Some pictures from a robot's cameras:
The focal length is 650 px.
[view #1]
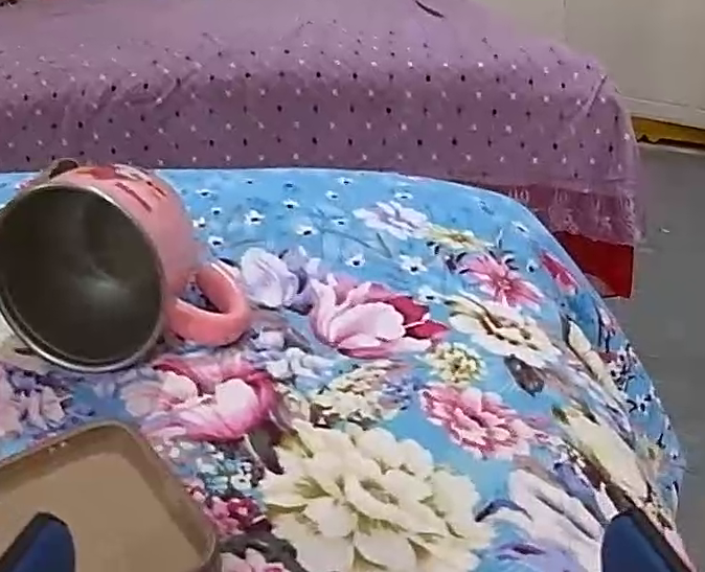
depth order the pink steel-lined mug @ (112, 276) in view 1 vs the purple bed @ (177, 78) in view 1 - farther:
the purple bed
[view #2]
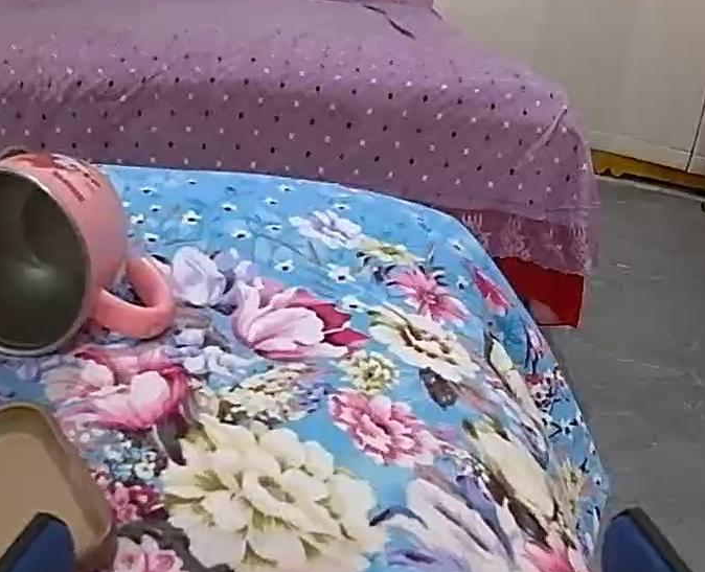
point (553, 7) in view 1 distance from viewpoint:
83 inches
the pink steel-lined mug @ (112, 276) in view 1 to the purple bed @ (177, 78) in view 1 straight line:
27 inches
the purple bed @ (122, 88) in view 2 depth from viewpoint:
34 inches
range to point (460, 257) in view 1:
12 inches
